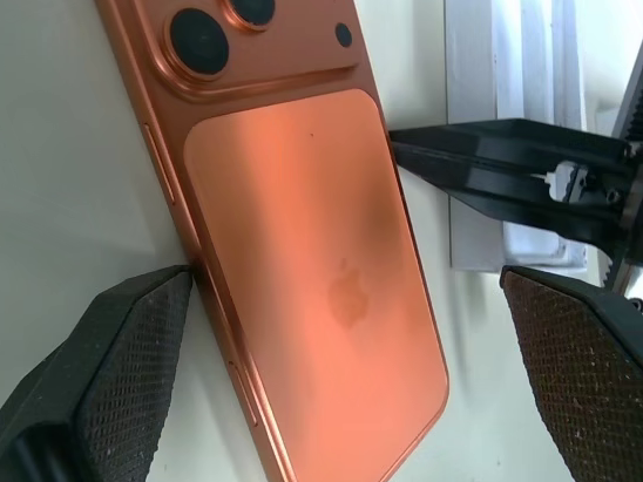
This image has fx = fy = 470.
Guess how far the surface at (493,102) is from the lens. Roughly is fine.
around 17 cm
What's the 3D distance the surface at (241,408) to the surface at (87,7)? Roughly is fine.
around 9 cm
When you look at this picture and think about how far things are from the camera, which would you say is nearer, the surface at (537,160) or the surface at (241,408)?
the surface at (241,408)
